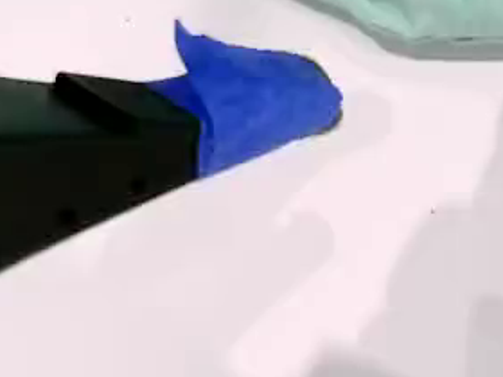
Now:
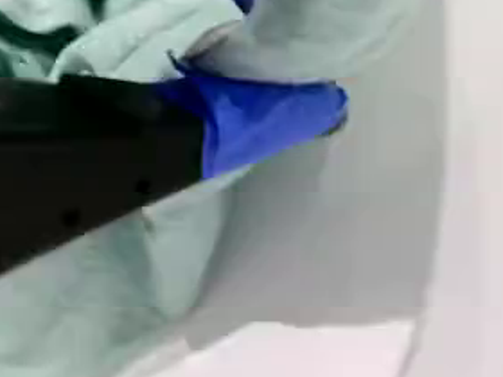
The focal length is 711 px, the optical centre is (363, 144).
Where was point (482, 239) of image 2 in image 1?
out of view
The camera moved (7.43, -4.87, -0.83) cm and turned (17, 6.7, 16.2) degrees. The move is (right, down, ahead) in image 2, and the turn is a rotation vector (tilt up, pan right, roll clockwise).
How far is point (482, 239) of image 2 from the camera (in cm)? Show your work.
In image 1: out of view, so can't triangulate
Depth ≈ 14.0 cm
